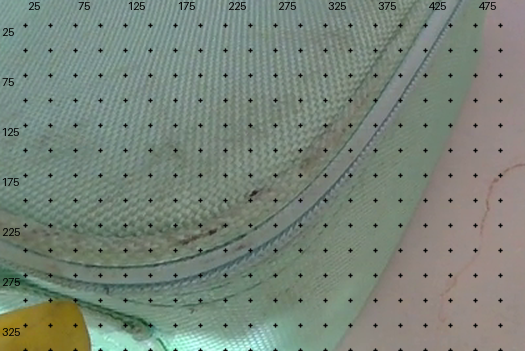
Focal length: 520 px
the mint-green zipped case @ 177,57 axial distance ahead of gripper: 4.5 cm.
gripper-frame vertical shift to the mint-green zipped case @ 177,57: Up 3.7 cm.
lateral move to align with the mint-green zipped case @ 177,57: Left 3.8 cm.
